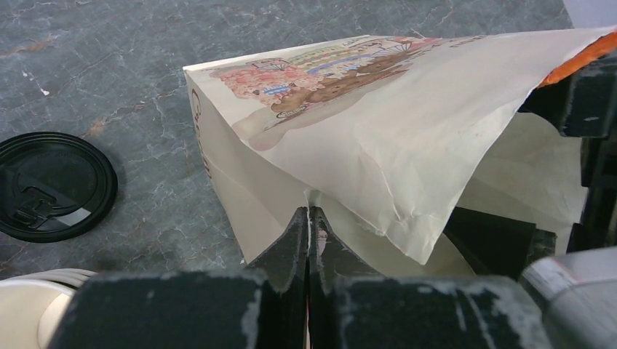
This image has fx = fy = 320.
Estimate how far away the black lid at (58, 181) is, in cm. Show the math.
Physical span ≈ 9.4 cm
Edges: (58, 133), (58, 241)
Span in the image = 241 - 133 = 108 px
Depth = focal length · physical span / span in the image = 320 · 9.4 / 108 = 27.9 cm
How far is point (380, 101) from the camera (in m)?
0.14
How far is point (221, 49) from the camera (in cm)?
37.3
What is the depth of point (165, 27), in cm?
35.7
